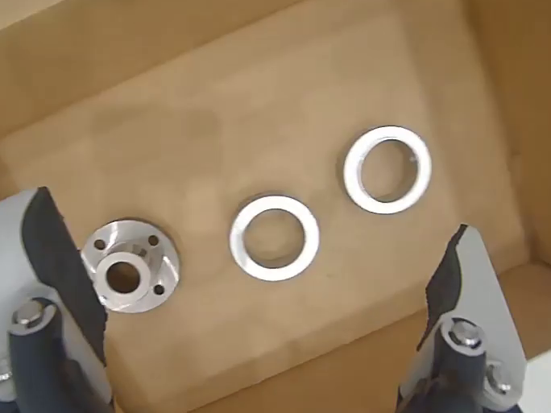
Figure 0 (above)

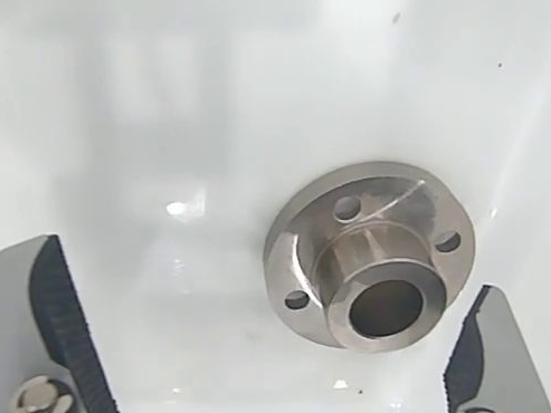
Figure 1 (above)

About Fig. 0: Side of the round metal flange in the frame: left.
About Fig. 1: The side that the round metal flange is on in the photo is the right.
